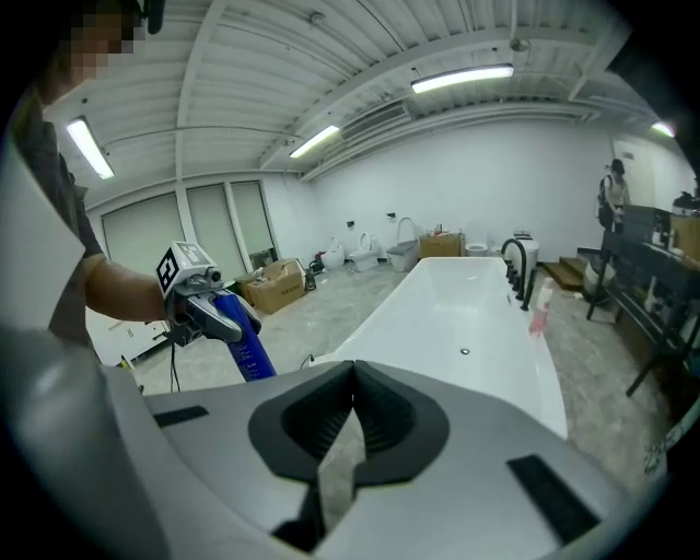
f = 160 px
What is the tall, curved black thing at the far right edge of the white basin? It is a black faucet for the bathtub.
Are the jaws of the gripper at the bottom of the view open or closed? Closed, with tips touching
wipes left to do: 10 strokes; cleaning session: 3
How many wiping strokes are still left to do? 10 strokes
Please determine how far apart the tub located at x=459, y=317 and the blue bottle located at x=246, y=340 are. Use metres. Approximately 1.53 metres
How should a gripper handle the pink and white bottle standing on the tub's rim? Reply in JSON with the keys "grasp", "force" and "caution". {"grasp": "around the middle of the body, keeping it upright", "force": "gentle but firm", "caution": "avoid tipping it off the rim or squeezing out its contents"}
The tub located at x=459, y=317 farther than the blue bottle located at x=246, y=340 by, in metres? Approximately 1.05 metres
